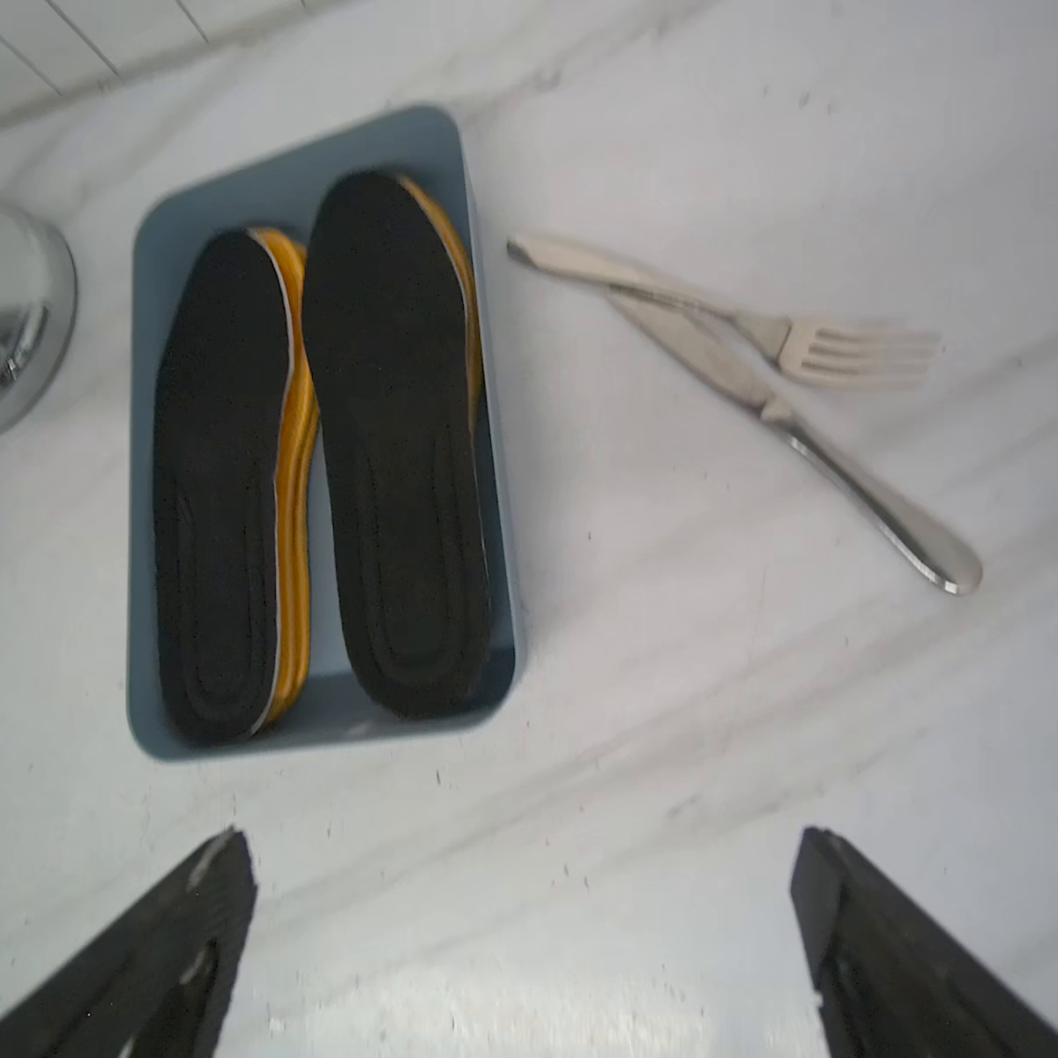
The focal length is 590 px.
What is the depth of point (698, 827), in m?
0.237
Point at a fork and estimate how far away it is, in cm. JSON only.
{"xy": [827, 350], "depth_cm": 25.2}
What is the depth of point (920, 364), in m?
0.242
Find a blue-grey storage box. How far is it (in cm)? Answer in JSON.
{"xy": [410, 141], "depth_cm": 30.1}
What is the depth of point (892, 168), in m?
0.259
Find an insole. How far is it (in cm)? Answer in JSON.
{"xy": [386, 310], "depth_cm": 27.8}
